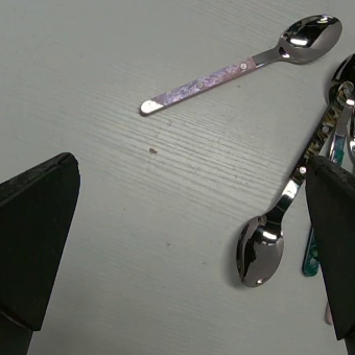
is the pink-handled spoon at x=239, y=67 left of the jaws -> no
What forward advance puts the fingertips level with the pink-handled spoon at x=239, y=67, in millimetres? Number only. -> 199
